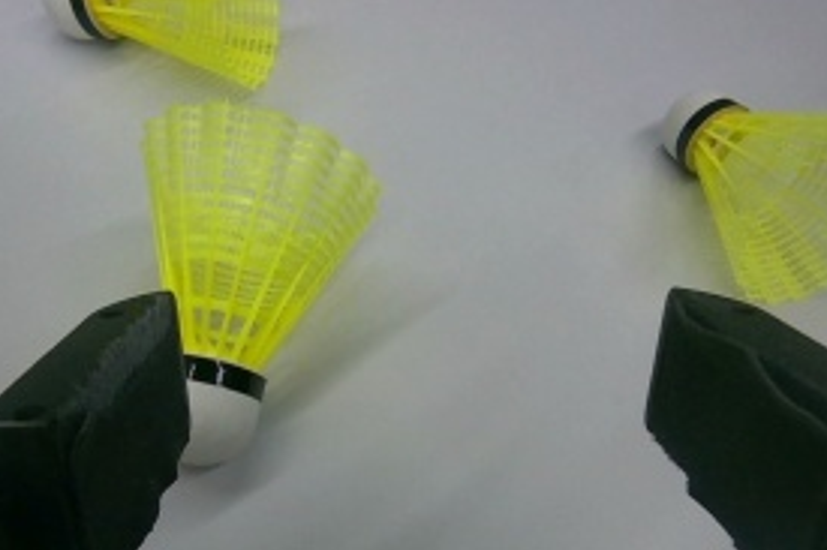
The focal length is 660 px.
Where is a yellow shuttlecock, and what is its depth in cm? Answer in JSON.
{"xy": [816, 178], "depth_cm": 20.1}
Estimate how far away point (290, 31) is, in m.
0.272
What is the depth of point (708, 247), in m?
0.233
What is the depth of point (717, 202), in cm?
22.3
